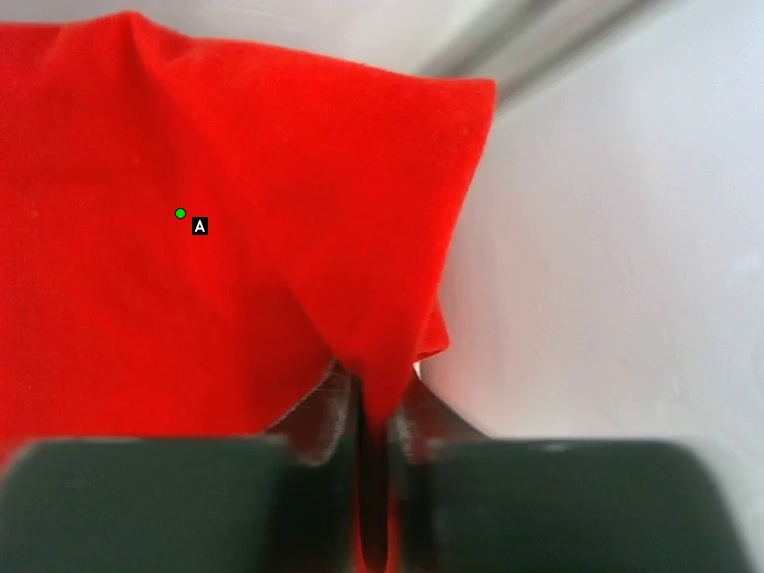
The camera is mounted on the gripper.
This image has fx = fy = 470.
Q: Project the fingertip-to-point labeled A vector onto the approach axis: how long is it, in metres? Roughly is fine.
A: 0.04
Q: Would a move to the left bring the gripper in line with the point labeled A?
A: Yes.
